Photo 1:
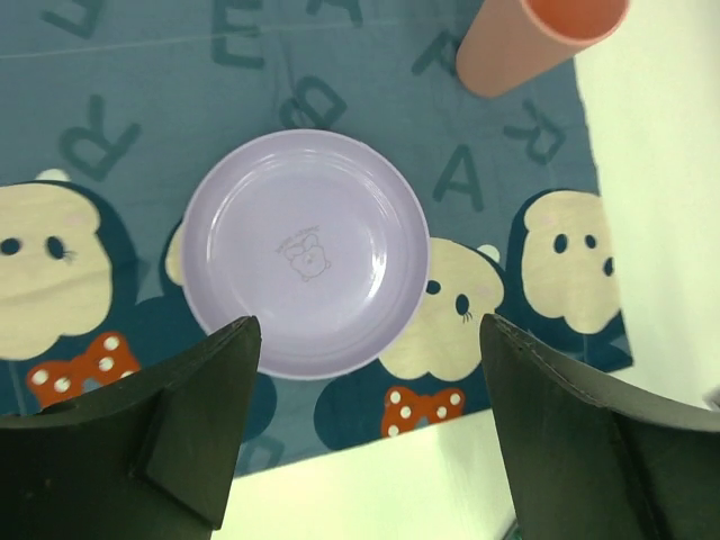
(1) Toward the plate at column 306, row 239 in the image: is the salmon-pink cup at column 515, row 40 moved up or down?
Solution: Down.
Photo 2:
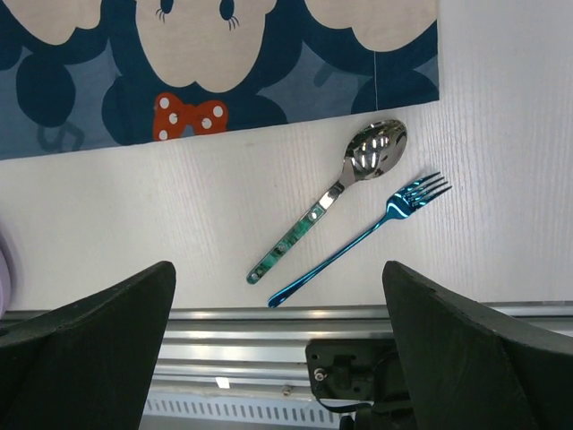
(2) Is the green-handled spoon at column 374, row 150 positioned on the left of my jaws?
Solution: No.
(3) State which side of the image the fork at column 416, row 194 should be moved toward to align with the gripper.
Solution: Left.
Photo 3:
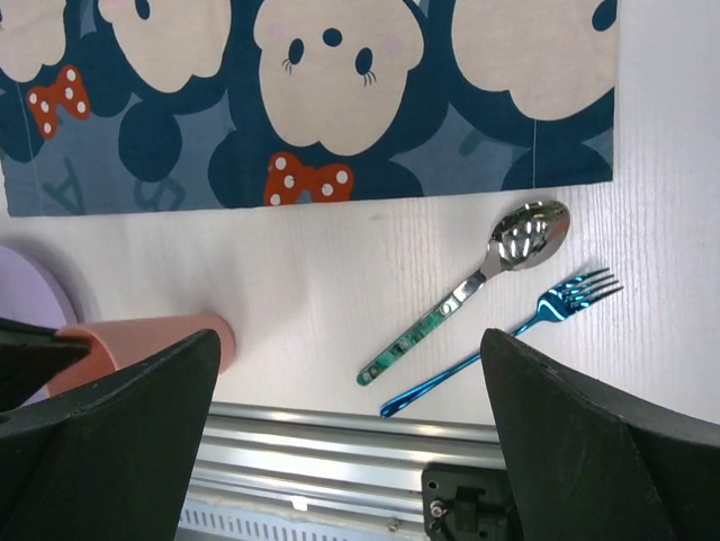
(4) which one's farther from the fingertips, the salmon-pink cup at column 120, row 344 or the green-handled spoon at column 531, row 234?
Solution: The salmon-pink cup.
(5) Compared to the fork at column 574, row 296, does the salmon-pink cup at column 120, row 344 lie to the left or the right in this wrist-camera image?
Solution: Left.
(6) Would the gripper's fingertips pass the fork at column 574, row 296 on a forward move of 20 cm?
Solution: Yes.
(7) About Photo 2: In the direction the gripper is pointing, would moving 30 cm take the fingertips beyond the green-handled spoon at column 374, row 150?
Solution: Yes.
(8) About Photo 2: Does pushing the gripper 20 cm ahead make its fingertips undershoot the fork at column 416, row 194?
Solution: No.
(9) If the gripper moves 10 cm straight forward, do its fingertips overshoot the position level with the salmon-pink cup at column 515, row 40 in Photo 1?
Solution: No.
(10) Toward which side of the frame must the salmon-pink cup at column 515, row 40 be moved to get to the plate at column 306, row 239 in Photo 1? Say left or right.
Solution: Left.
